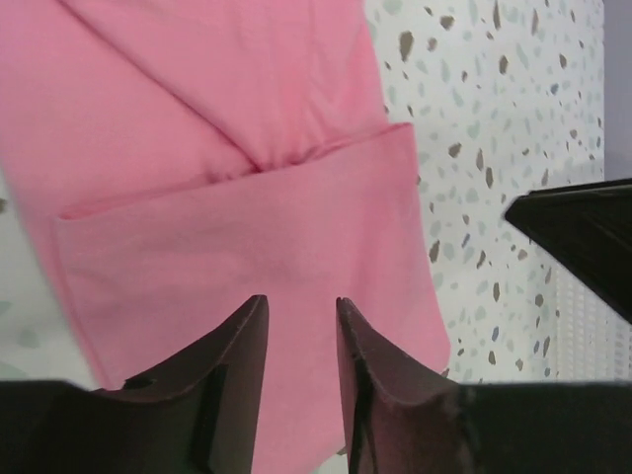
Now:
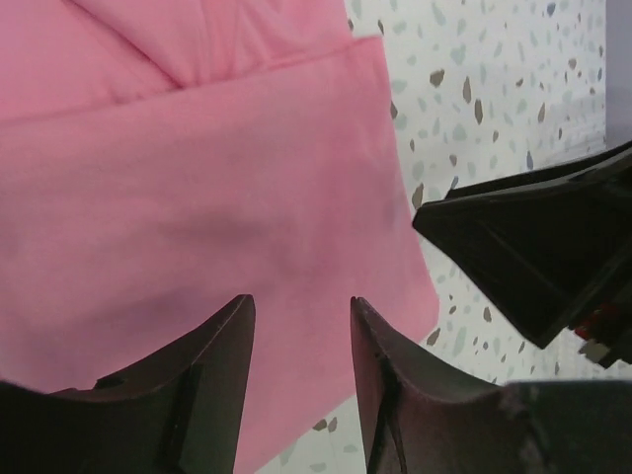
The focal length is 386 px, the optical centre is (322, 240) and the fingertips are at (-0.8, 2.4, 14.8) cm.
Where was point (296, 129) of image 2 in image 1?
[340, 199]
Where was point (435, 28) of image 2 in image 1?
[455, 109]
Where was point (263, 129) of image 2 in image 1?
[315, 200]
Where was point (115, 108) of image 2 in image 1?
[210, 186]
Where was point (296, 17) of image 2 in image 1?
[345, 108]
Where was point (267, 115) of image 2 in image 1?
[319, 188]
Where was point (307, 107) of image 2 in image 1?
[350, 180]
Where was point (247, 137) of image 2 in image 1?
[303, 207]
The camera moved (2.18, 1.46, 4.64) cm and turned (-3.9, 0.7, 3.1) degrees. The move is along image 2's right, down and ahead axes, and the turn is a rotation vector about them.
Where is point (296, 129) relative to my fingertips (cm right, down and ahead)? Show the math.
Same point in image 1: (340, 199)
Lens distortion: small
Without the rotation = (340, 199) rotated by (3.9, -0.7, -3.1) degrees = (332, 171)
Disparity in y = 171 - 129 = 42 px
Pixels from centre = 171 - 240 = -69 px
Depth = (focal length · move down - pixels from centre · move ahead) / disparity = (386 · 1.46 - (-69) · 4.64) / 42 = (563.56 - (-320.16)) / 42 = 883.72 / 42 = 21.0 cm
Right of the camera = (x - centre x) · depth / focal length = (296 - 322) · 21.0 / 386 = -1.4 cm
Down from the camera = (y - centre y) · depth / focal length = (129 - 240) · 21.0 / 386 = -6.0 cm
Offset = (right, down, depth) - fingertips = (-1.4, -6.0, 21.0) - (-0.8, 2.4, 14.8) = (-0.6, -8.4, 6.2) cm
Would closing now pinch that exact spot? no
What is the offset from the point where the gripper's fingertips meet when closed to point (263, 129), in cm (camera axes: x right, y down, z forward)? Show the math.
Same point in image 1: (315, 200)
Lens distortion: small
Without the rotation = (315, 200) rotated by (3.9, -0.7, -3.1) degrees = (307, 174)
Disparity in y = 174 - 129 = 45 px
Pixels from centre = 174 - 240 = -66 px
Depth = (focal length · move down - pixels from centre · move ahead) / disparity = (386 · 1.46 - (-66) · 4.64) / 45 = (563.56 - (-306.24)) / 45 = 869.8 / 45 = 19.3 cm
Right of the camera = (x - centre x) · depth / focal length = (263 - 322) · 19.3 / 386 = -3.0 cm
Down from the camera = (y - centre y) · depth / focal length = (129 - 240) · 19.3 / 386 = -5.6 cm
Offset = (right, down, depth) - fingertips = (-3.0, -5.6, 19.3) - (-0.8, 2.4, 14.8) = (-2.2, -8.0, 4.5) cm
Would closing now pinch that exact spot? no
